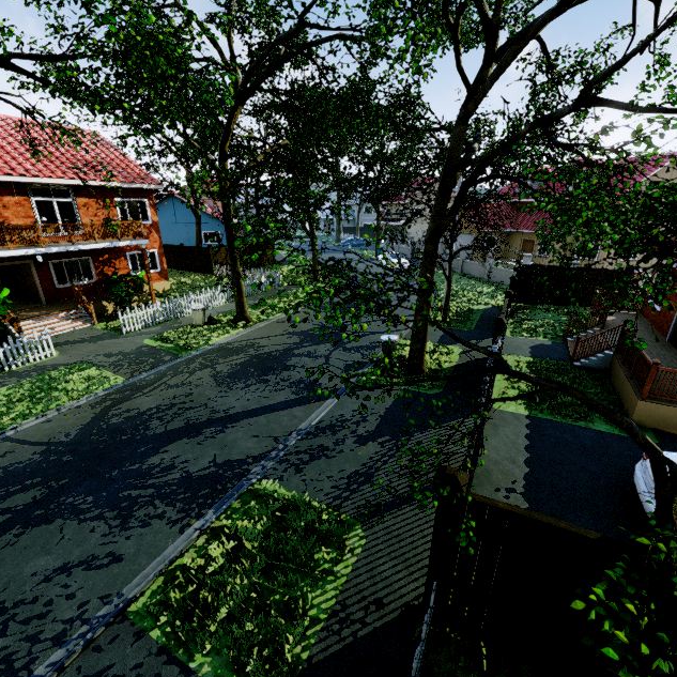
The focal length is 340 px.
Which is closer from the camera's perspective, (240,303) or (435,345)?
(435,345)

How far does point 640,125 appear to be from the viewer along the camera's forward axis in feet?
19.5

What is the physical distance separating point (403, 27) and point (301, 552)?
34.9ft

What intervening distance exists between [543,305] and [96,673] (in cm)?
2279

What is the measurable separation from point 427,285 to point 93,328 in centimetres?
1821

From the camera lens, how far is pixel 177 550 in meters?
5.98

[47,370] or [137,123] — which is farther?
[47,370]

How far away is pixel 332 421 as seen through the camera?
9621mm

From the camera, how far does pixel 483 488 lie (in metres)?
7.17

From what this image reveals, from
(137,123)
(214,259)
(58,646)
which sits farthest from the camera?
(214,259)

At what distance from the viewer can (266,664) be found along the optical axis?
4421 mm

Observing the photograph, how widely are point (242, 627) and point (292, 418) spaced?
5288 millimetres

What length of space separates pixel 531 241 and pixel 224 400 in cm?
3427

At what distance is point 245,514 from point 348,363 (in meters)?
7.41

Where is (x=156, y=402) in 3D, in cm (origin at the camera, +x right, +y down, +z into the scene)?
(-562, 199, 1058)

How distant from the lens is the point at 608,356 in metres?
11.9

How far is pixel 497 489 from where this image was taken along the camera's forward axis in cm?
712

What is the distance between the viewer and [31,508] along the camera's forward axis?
684 centimetres

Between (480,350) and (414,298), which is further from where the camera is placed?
(414,298)

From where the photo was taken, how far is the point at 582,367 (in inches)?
485

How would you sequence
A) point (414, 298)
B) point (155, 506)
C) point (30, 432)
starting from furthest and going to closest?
point (414, 298) → point (30, 432) → point (155, 506)

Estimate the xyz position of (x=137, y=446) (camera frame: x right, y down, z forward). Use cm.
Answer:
(-507, 273, 863)

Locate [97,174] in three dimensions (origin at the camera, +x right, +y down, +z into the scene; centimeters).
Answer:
(-1286, -873, 1835)
